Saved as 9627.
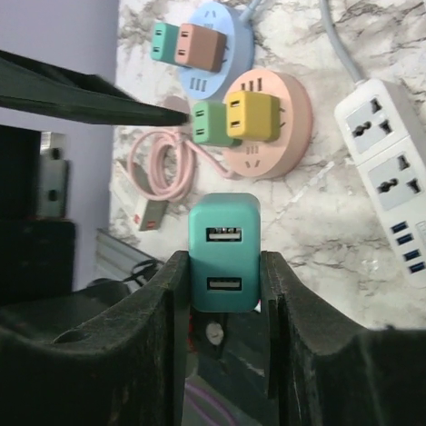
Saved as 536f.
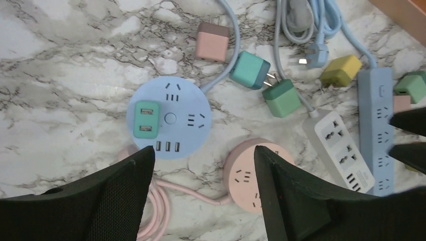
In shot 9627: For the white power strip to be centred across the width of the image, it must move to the left.
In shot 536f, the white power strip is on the right.
